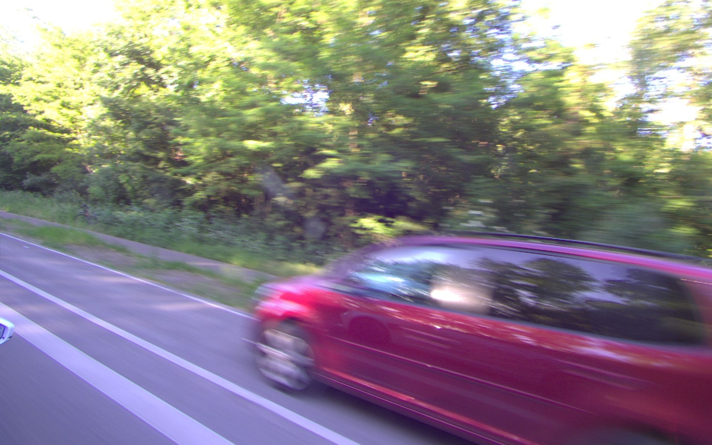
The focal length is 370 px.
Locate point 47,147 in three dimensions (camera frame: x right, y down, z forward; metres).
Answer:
(-20.20, -5.35, 23.85)

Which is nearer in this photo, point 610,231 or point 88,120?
point 610,231

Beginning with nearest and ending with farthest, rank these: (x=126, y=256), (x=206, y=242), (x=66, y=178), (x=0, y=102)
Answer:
(x=126, y=256) < (x=206, y=242) < (x=66, y=178) < (x=0, y=102)

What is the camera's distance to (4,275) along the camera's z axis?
20.5 feet

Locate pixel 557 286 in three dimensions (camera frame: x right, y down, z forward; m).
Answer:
(1.40, 0.37, 2.56)

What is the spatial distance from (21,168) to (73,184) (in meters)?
4.32

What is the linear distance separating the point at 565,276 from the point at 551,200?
12.9 meters

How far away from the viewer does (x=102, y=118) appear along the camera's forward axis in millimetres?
18384

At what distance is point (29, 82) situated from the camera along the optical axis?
25.9 m

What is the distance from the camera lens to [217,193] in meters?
17.3

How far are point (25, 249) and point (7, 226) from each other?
737 cm

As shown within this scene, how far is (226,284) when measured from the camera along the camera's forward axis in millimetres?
8397

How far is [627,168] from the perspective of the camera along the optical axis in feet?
35.7

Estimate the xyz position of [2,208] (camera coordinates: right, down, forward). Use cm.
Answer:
(-2212, -144, 2280)

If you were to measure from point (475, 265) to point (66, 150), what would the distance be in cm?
2941

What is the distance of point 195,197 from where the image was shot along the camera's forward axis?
16.3 metres

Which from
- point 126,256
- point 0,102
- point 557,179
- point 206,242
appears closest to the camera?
point 126,256

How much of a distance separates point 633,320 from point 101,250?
13.1m

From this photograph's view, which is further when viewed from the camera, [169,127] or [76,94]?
[76,94]

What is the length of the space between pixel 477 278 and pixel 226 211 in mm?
15603

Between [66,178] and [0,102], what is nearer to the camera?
[66,178]

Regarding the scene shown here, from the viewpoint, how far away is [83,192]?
80.5 ft

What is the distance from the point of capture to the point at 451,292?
8.88 ft
